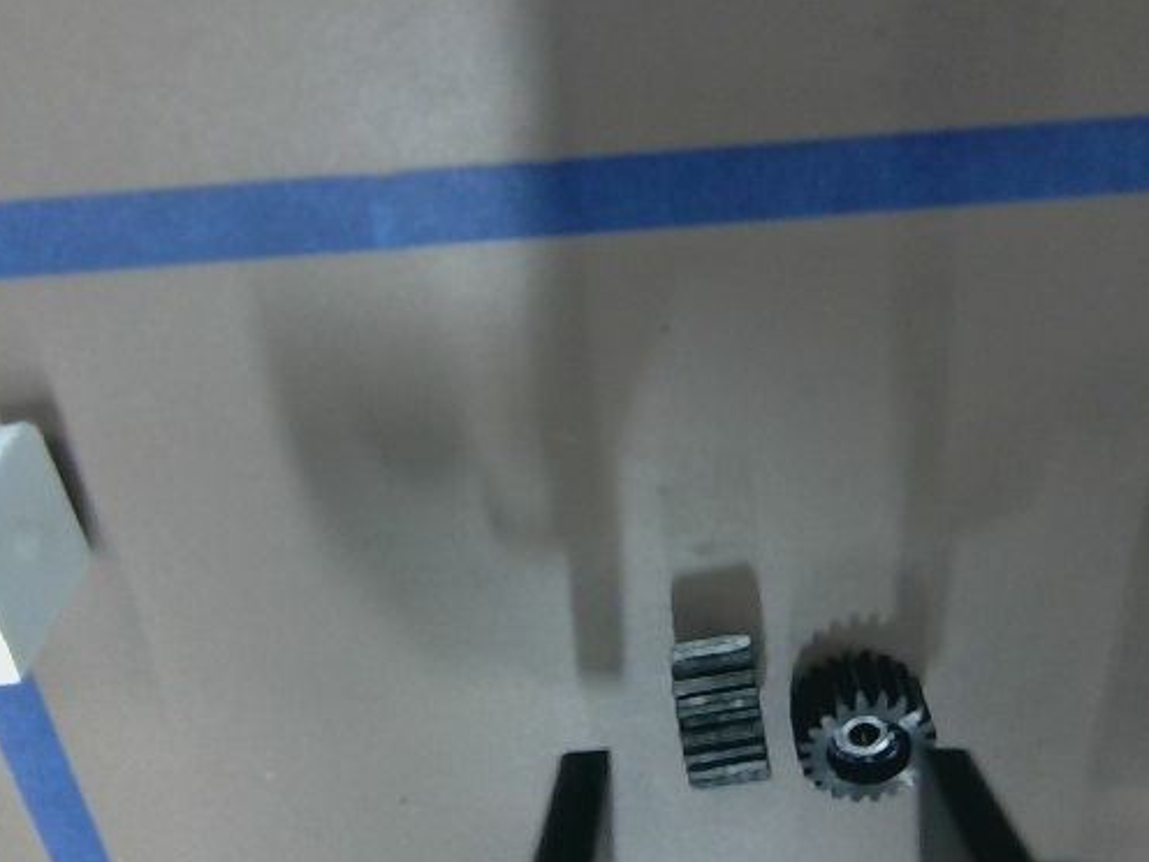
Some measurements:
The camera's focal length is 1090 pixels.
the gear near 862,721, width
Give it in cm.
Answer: 2.1
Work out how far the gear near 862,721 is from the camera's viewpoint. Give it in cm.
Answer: 17.0
